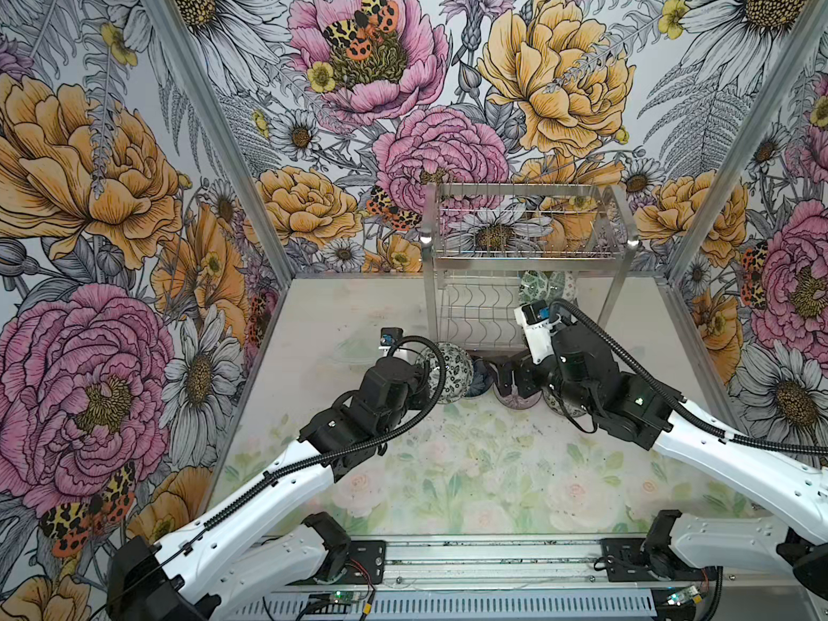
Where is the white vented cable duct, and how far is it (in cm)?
(612, 604), 71.9 cm
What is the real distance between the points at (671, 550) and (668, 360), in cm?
52.6
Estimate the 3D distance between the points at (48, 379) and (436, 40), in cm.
84.2
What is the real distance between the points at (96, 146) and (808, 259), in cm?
125.4
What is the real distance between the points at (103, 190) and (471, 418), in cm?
78.3
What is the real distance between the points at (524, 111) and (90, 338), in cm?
89.7
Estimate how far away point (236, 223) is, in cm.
99.6
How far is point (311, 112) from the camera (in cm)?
89.6
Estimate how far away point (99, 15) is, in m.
0.620
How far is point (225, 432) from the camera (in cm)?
94.6
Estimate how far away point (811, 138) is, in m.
0.790
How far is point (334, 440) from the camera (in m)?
0.524
